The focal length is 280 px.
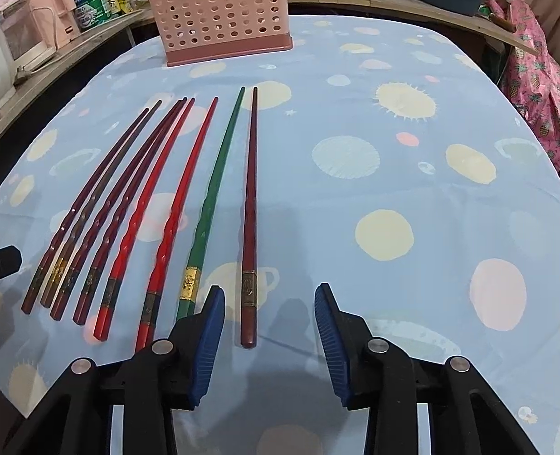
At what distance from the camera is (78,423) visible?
42 millimetres

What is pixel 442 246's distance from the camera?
147 millimetres

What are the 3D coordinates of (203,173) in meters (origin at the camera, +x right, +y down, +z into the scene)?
(-0.056, -0.040, 0.199)

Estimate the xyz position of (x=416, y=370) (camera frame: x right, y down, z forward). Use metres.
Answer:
(0.042, 0.044, 0.071)

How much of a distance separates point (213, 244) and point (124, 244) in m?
0.063

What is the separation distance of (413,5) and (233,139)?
2.064ft

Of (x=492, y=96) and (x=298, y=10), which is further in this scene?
(x=298, y=10)

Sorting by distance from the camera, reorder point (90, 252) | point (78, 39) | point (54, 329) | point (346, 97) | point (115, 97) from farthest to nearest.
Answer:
1. point (78, 39)
2. point (115, 97)
3. point (346, 97)
4. point (90, 252)
5. point (54, 329)

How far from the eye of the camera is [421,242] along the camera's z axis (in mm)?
151

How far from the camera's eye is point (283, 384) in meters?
0.117

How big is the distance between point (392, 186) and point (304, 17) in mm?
462

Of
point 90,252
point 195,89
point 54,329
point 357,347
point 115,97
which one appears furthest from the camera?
point 115,97

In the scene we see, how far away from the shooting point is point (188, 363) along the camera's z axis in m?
0.073

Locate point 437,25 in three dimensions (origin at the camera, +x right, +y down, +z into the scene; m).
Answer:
(0.397, -0.500, 0.479)

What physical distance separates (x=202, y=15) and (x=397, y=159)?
1.006 feet

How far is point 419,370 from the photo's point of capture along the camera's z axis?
0.071 metres

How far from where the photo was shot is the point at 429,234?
0.153 m

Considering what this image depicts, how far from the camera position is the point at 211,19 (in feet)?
0.935

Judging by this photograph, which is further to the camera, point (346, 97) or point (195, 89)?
point (195, 89)

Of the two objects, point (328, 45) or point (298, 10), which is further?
point (298, 10)

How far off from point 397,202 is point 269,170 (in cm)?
9.0

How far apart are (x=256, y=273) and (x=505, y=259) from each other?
0.518 feet

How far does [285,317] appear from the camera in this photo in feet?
0.445
